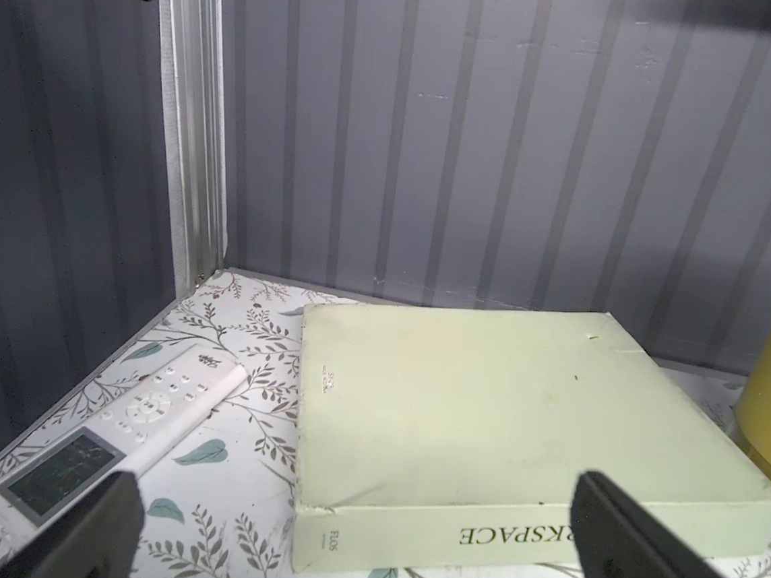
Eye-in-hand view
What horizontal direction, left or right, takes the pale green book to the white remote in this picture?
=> left
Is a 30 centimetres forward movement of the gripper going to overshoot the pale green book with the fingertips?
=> yes
